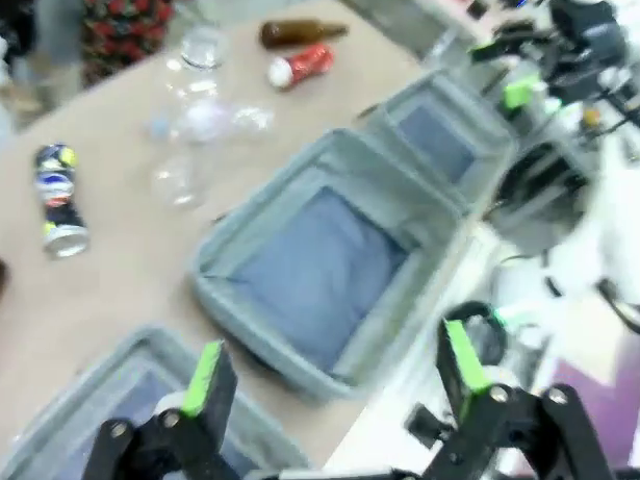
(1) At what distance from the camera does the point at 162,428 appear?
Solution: The point at 162,428 sits about 9 centimeters away.
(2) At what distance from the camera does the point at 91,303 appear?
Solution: The point at 91,303 sits about 36 centimeters away.
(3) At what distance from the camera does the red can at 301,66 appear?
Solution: The red can at 301,66 sits about 58 centimeters away.
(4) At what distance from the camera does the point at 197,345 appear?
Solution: The point at 197,345 sits about 39 centimeters away.
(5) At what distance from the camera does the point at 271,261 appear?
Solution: The point at 271,261 sits about 46 centimeters away.
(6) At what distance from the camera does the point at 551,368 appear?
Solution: The point at 551,368 sits about 72 centimeters away.
